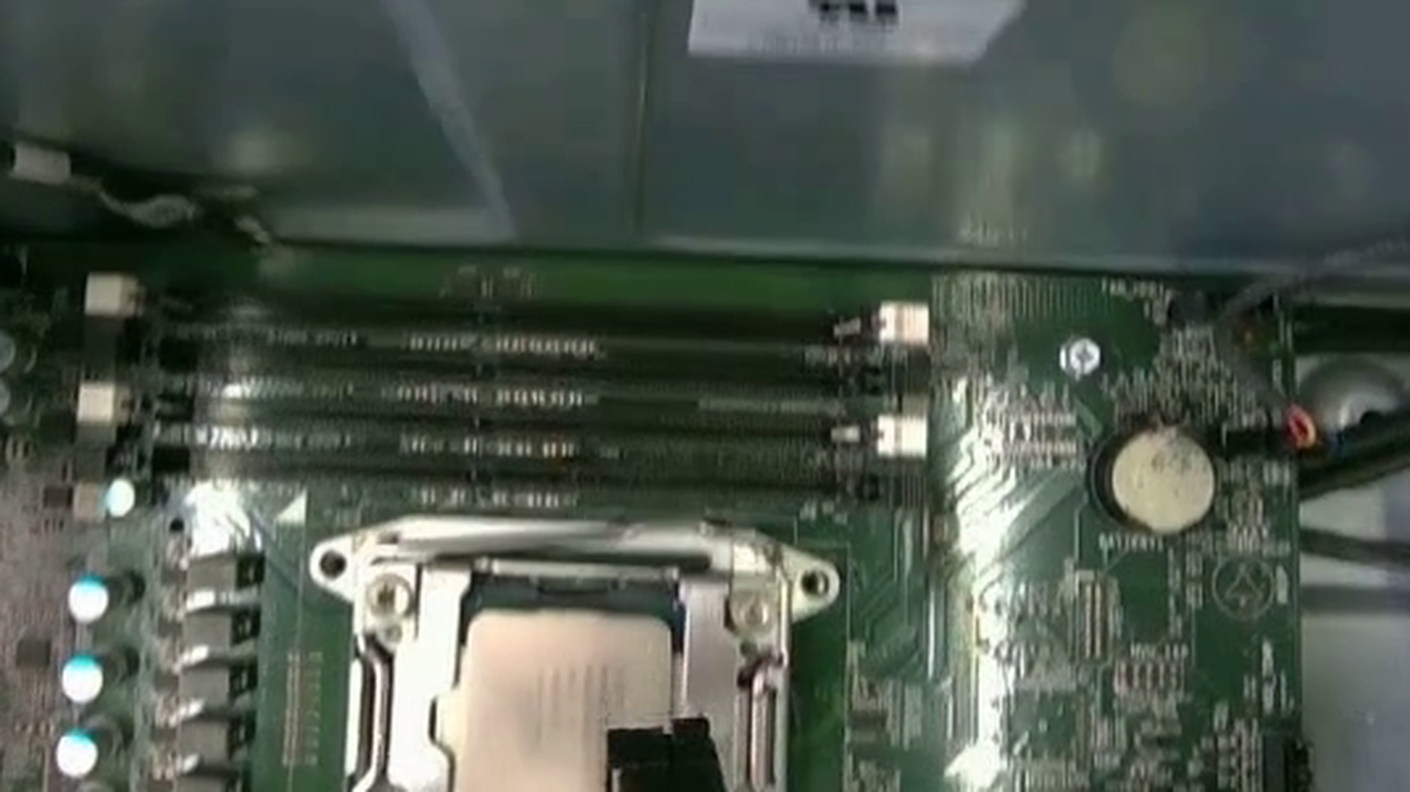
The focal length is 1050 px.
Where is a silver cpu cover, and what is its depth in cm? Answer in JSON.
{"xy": [516, 638], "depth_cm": 19.5}
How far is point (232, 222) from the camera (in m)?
0.207
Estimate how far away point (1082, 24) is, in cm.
10.0
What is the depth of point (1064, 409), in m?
0.207
